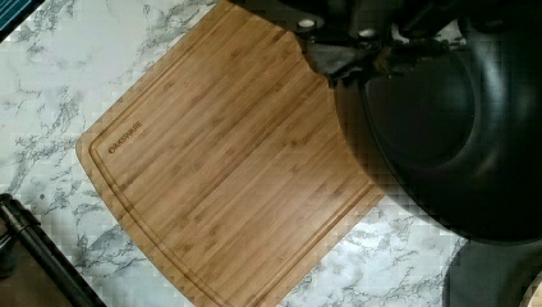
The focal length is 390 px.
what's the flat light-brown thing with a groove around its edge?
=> a wooden cutting board
Which is the more distant of pixel (12, 42) and pixel (270, 206)? Answer in a sentence.
=> Of the pair pixel (12, 42) and pixel (270, 206), the one farther out is pixel (12, 42).
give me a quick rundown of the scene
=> A wooden cutting board lies at an angle on a white and grey marble-patterned surface, with nothing sitting on it. A dark, round, pan-like object fills the upper right and covers part of the board. Black gripper hardware shows at the top, and there are other dark items along the left and lower right edges.
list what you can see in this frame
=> cutting board, black pan-like object, marble-patterned surface, black gripper parts
Estimate the distance between the camera and the board near (224, 159). Answer in a sentence.
=> The distance between the lens and the board near (224, 159) is 449 mm.
If you stretched a string from pixel (13, 289) straight to the board near (224, 159), how long would it be? Answer in a sentence.
=> The distance separating pixel (13, 289) and the board near (224, 159) is roughly 250 mm.
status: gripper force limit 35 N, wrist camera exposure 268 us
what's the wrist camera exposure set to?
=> The wrist camera exposure is 268 us.
